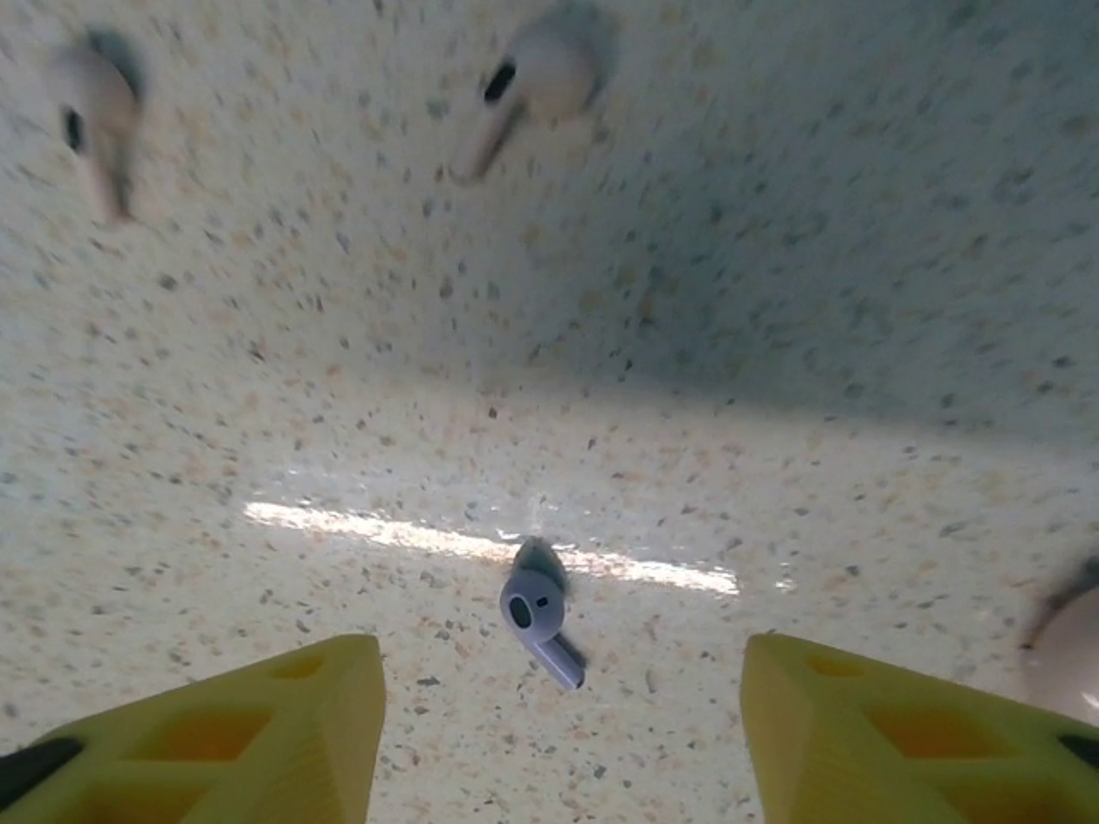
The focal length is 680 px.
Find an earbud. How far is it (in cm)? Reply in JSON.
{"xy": [90, 93], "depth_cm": 12.8}
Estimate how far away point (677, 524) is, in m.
0.14
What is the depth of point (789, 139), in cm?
12.2
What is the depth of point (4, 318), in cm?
15.3
